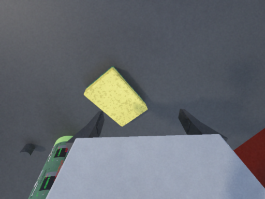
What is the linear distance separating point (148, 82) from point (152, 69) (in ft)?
0.085

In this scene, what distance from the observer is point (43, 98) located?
0.217 metres

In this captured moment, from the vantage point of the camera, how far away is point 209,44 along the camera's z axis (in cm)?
20.8

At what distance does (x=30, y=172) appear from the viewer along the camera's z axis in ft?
1.031

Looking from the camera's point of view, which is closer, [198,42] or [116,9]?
[116,9]

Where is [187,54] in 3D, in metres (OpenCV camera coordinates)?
(0.095, -0.077, 0.212)

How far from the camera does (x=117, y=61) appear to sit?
0.203m

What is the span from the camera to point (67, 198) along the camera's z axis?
0.060m

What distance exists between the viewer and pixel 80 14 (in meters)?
0.165

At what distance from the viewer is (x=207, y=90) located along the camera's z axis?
0.844 ft

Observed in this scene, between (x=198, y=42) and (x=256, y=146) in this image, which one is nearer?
(x=198, y=42)

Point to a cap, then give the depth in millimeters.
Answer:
(27, 150), 253 millimeters

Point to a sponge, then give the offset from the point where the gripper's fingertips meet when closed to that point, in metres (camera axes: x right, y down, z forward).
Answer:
[115, 97], offset (-0.040, -0.023, 0.046)

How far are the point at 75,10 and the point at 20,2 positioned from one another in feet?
0.207

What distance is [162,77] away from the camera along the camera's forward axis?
0.746 ft

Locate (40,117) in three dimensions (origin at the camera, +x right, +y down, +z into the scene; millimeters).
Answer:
(-176, 33, 236)

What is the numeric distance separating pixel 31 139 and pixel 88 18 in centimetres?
26.4

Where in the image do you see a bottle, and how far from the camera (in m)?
(51, 169), 0.207 m

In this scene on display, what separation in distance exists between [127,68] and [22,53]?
0.155 meters
